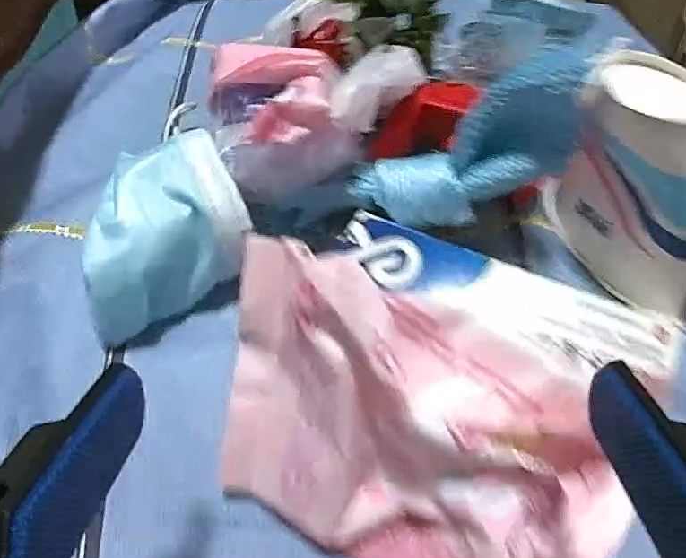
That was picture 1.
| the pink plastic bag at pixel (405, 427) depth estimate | 0.136 metres |
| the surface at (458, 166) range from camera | 0.203 metres |
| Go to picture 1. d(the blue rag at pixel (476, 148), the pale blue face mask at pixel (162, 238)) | 0.119 metres |
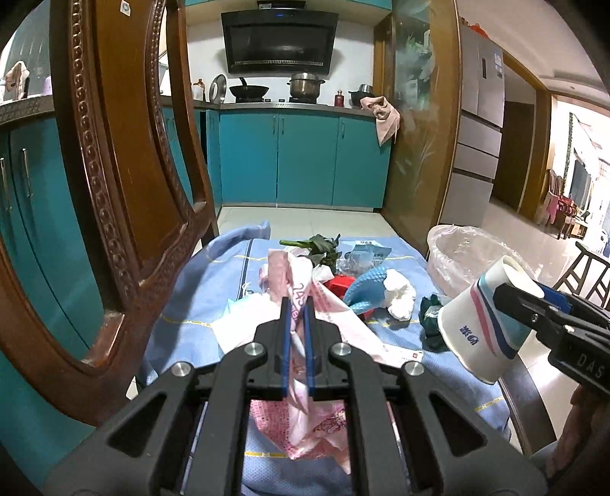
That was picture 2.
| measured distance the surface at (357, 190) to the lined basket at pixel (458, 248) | 1.331 metres |
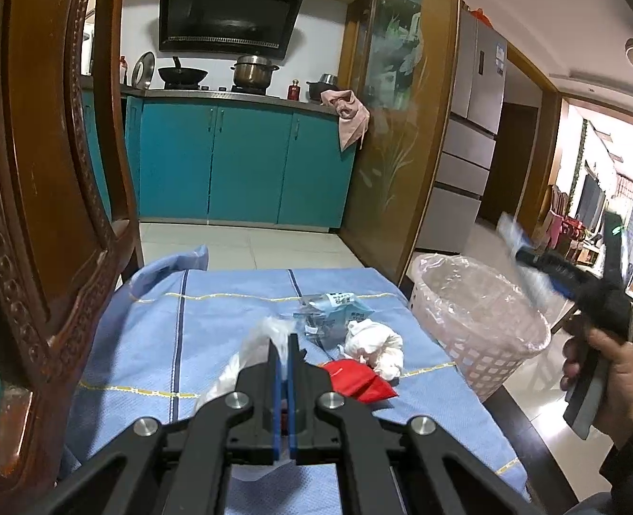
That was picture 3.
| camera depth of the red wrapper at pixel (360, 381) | 0.238 metres |
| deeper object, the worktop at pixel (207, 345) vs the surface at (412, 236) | The surface at (412, 236) |
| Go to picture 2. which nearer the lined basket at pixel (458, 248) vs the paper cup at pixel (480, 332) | The paper cup |
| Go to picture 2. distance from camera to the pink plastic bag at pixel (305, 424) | 0.089 metres |
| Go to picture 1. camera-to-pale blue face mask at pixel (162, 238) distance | 0.189 metres |
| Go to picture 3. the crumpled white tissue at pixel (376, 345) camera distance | 0.279 metres |
